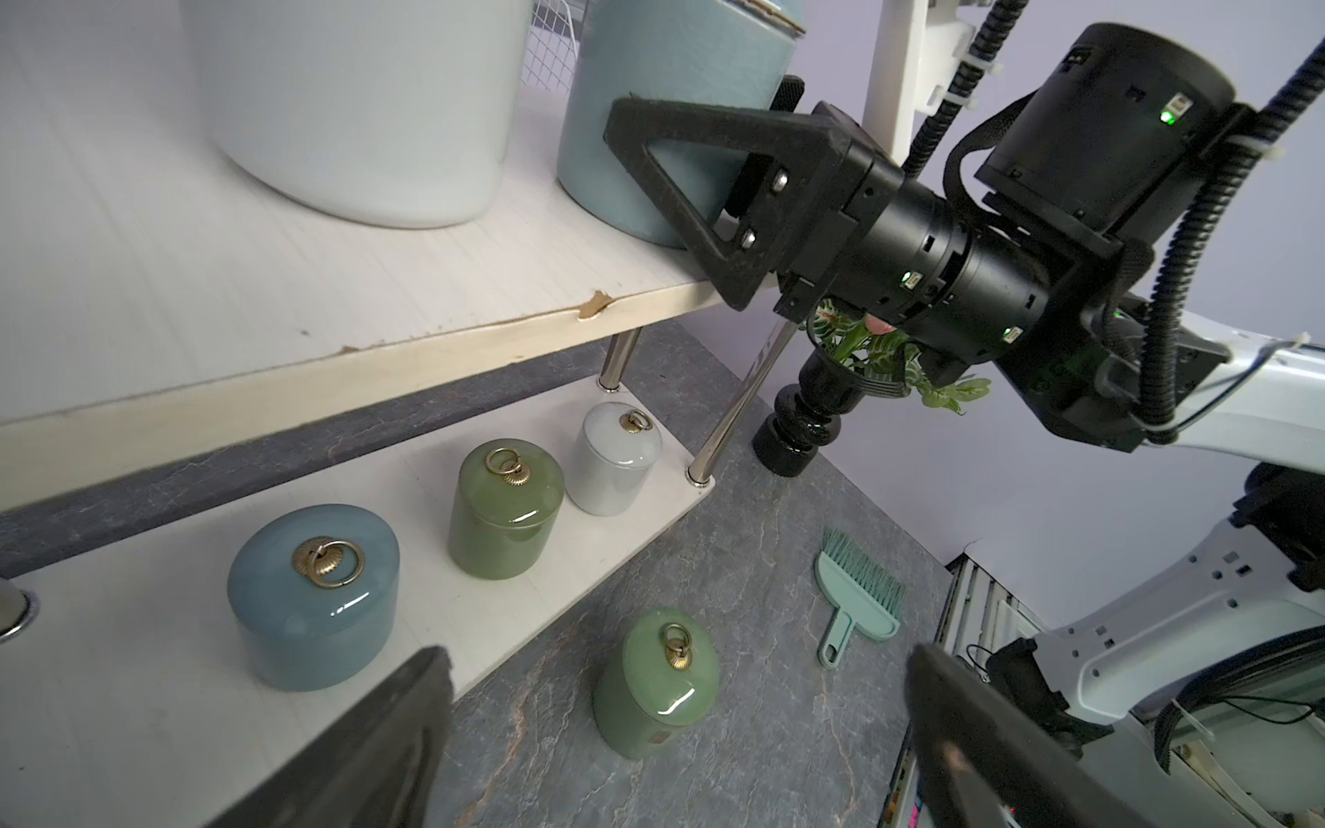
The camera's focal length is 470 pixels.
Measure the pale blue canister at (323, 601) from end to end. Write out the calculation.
True size ~ 9.8 cm
Edge pixels: (292, 512), (350, 676)
Apparent size = sqrt((350 - 292)**2 + (676 - 512)**2) = 174 px
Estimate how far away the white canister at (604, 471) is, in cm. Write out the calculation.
True size ~ 10.0 cm
Edge pixels: (585, 511), (636, 408)
Apparent size = sqrt((636 - 585)**2 + (511 - 408)**2) = 115 px
Depth = focal length * true size / apparent size = 470 * 10.0 / 115 = 40.9 cm
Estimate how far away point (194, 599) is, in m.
0.283
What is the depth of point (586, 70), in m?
0.171
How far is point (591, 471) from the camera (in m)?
0.400
